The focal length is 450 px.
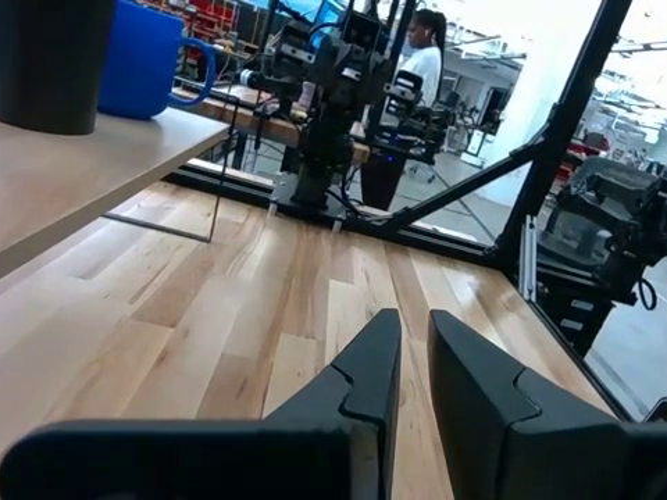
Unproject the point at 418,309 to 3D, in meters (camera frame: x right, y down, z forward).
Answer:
(0.112, 0.077, 0.579)

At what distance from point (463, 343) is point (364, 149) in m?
0.661

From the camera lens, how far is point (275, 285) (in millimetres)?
539

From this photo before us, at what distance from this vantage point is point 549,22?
150.95 inches

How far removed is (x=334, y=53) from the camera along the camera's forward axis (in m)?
0.562

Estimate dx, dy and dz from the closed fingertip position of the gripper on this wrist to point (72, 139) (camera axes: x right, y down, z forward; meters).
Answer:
(-0.197, -0.095, 0.216)

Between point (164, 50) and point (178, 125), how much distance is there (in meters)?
0.071

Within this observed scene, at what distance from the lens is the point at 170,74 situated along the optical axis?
0.430 meters

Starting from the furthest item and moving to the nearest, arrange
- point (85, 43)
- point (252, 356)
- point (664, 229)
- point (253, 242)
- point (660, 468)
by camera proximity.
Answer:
point (664, 229), point (253, 242), point (252, 356), point (85, 43), point (660, 468)

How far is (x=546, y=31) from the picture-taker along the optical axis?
384.7cm

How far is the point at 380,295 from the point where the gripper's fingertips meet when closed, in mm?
485

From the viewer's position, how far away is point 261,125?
185.2 cm

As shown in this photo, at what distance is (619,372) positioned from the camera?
8.176ft

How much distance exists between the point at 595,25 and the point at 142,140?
0.665 meters

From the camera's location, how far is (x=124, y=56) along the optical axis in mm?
393

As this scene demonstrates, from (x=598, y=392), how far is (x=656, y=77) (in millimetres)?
4584

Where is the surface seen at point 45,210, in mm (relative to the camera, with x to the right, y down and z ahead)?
(-130, -18, 217)

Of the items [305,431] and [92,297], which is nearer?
[305,431]

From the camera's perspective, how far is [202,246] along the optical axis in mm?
583

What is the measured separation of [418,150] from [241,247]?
0.307 m

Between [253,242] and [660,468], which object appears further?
[253,242]

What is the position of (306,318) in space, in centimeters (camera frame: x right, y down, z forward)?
(-2.8, 7.3, 48.5)

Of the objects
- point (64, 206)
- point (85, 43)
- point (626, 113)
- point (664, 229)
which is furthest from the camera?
point (626, 113)

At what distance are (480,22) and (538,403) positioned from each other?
15.849 feet

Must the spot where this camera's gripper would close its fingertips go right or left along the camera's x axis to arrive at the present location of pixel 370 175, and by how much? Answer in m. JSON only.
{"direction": "right", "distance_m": 0.040}

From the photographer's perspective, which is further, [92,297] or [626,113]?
[626,113]

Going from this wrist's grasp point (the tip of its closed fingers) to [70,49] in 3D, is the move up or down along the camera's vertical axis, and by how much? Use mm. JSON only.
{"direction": "up", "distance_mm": 148}
